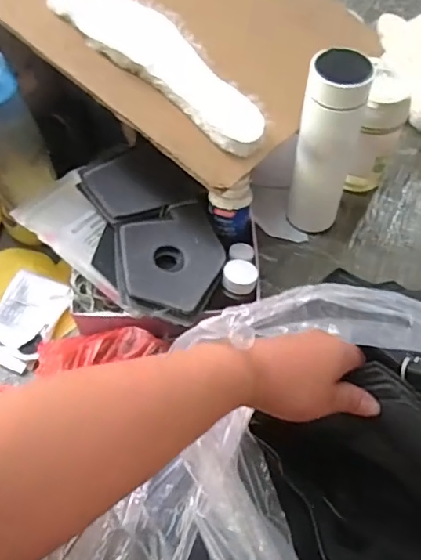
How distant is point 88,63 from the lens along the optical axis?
1.769ft

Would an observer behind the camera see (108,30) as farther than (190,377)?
Yes

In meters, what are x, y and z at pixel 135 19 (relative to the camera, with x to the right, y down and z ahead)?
(-0.081, -0.280, 0.575)

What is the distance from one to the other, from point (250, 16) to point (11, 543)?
69.3cm

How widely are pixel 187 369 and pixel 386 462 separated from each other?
0.725ft

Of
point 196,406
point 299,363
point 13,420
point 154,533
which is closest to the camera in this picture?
point 13,420

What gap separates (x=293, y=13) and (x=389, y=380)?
0.602m

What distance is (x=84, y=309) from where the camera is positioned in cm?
58.2

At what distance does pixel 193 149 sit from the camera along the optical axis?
21.03 inches

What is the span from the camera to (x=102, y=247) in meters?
0.581

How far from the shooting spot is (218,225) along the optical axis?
61.6cm

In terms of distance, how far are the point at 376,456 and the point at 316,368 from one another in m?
0.135

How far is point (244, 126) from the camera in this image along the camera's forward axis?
549 mm

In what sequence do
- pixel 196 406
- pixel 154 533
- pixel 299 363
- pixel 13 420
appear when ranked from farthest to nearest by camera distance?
1. pixel 154 533
2. pixel 299 363
3. pixel 196 406
4. pixel 13 420

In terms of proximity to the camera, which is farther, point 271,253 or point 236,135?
point 271,253

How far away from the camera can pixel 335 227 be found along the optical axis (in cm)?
69.8

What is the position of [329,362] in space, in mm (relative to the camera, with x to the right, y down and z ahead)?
(85, 58, 381)

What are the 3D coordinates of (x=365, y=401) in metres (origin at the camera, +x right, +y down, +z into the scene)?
(0.116, 0.091, 0.401)

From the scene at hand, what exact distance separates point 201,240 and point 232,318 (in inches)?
10.32

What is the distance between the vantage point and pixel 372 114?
0.602 metres

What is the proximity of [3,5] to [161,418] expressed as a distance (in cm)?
46.4

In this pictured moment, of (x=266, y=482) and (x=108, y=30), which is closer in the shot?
(x=266, y=482)

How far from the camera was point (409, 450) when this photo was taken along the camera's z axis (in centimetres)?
45.1
